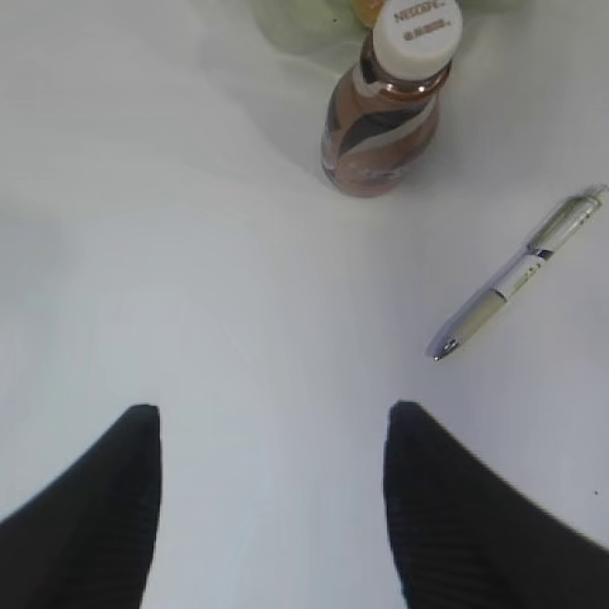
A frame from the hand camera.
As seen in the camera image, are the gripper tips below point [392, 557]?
no
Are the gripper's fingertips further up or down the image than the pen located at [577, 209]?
down
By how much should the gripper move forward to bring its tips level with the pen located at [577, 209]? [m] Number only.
0.270
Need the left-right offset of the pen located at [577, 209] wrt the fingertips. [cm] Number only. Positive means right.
18.7
